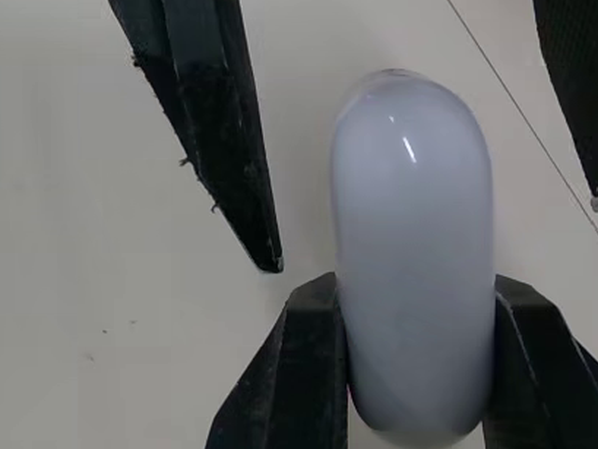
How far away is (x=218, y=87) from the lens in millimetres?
71

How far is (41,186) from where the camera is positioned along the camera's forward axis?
0.236 meters

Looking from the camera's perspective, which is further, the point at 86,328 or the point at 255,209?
the point at 86,328

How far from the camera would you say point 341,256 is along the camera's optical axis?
0.252ft

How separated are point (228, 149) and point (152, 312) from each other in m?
0.150

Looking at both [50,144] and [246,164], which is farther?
[50,144]

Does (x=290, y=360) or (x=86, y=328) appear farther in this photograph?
(x=86, y=328)

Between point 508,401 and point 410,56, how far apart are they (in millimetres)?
260

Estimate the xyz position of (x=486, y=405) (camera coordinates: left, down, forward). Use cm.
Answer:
(-2.6, 2.5, 7.6)

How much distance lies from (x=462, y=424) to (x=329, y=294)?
0.025 m

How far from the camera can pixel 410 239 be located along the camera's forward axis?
69 mm

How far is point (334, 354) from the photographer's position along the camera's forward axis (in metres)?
0.070

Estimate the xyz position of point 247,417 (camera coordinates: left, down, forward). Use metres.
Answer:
(0.006, 0.022, 0.065)

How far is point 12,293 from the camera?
211 mm

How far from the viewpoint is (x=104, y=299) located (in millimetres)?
212

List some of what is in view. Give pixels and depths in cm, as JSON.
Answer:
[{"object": "earbud case", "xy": [411, 259], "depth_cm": 7.0}]

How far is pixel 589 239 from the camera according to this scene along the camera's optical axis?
0.250m
